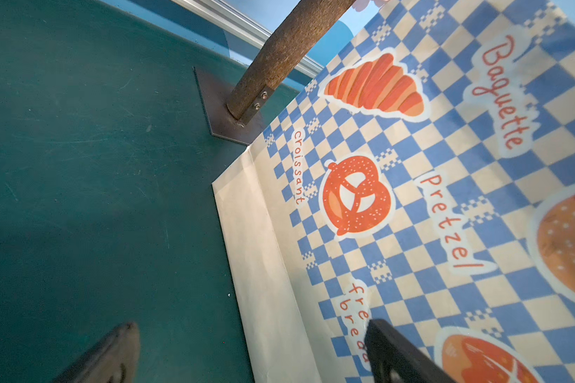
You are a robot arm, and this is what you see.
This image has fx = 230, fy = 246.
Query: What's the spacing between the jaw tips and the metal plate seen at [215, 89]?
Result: approximately 0.37 meters
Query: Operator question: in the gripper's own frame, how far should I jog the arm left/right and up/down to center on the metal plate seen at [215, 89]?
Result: left by 0.06 meters and up by 0.04 meters
